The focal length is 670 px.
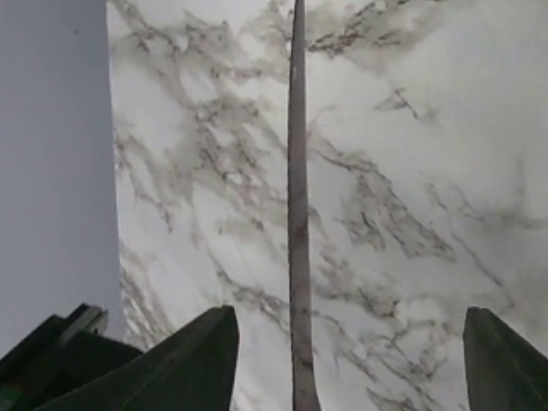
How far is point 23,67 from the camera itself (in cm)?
50.8

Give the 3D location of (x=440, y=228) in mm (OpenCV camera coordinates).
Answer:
(69, 10, 272)

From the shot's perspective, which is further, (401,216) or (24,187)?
(24,187)

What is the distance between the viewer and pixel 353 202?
1.036ft

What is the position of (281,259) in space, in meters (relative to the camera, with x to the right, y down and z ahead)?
(0.005, 0.030, 0.375)

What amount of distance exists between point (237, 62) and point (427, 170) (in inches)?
5.70

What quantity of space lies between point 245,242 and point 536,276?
0.660ft

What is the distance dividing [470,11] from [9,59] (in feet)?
1.194

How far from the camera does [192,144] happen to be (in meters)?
0.434

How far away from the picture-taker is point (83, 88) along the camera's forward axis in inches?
21.02

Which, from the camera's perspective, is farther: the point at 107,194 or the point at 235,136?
the point at 107,194

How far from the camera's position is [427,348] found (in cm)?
29.1

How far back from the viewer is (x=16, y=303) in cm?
56.8

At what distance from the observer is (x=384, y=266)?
1.001 feet

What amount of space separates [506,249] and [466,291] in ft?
0.095

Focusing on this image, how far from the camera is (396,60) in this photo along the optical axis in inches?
10.89

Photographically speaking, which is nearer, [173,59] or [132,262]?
[173,59]

